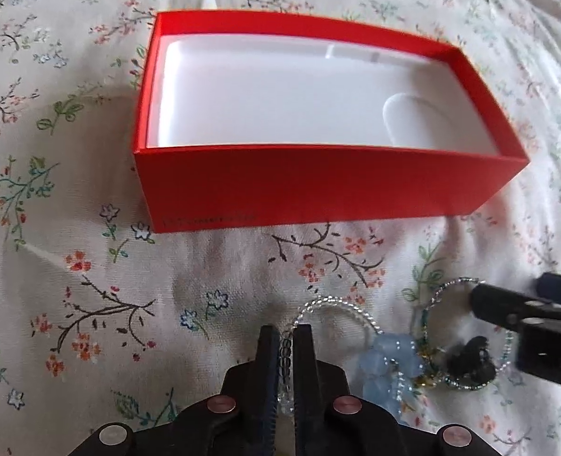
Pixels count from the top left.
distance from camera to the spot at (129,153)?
16.0 centimeters, roughly.

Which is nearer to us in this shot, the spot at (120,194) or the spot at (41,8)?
The spot at (120,194) is closer.

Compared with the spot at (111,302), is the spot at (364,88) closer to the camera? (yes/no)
no

